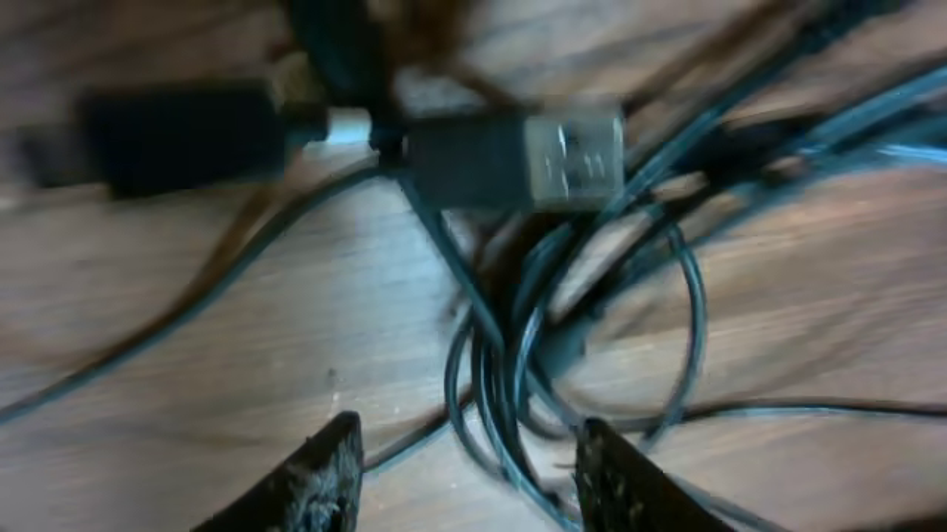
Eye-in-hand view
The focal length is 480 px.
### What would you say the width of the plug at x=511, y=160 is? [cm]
1.3 cm

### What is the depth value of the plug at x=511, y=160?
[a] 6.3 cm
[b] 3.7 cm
[a] 6.3 cm

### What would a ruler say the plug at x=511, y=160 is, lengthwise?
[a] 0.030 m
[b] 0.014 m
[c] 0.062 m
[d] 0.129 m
[a] 0.030 m

